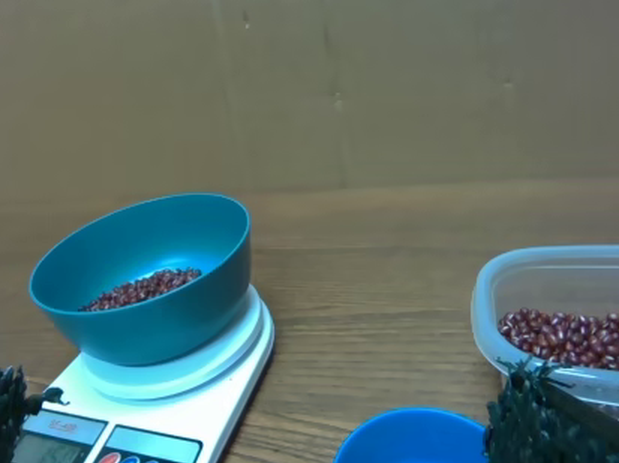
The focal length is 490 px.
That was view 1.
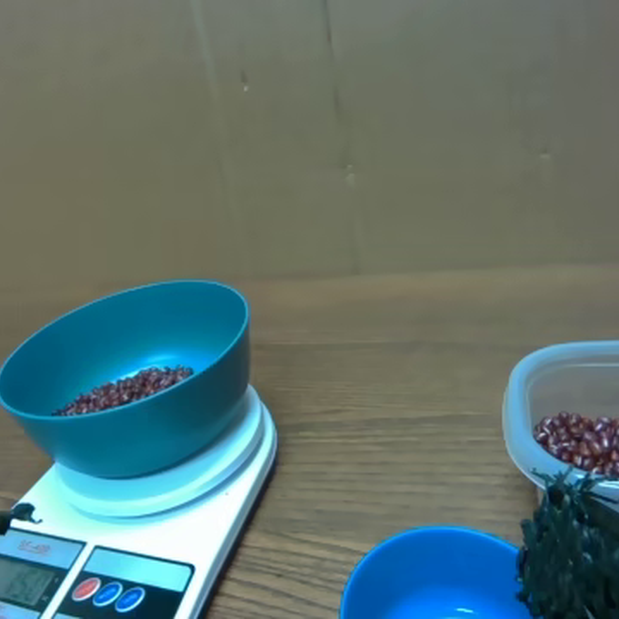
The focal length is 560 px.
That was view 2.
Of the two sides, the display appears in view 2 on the left.
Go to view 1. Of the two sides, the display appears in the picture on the left.
